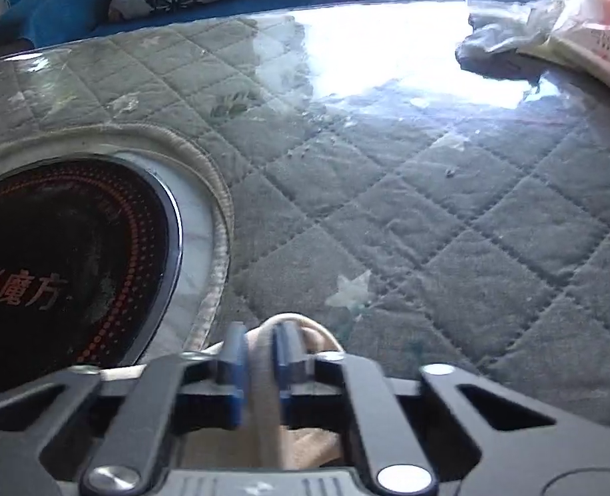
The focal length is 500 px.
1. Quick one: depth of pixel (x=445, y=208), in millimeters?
Its depth is about 234 mm.
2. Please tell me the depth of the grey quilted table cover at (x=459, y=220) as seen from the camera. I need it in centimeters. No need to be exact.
It's about 23 cm away.
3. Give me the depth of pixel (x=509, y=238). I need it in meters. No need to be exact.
0.22 m, roughly.
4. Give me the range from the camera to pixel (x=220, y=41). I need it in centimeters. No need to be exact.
It's about 41 cm away.
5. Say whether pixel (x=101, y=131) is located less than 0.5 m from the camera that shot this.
yes
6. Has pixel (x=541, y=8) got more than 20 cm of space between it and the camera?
yes
